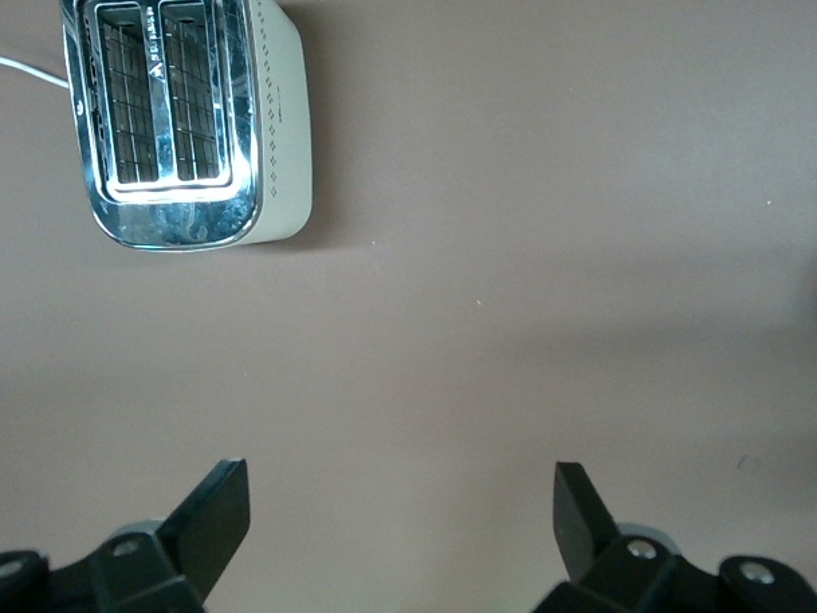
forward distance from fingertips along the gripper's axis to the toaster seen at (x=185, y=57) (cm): 30.1
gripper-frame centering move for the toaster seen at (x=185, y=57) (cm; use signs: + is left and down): 20.3, -24.3
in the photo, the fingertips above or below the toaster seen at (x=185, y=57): below
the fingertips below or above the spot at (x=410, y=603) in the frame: above
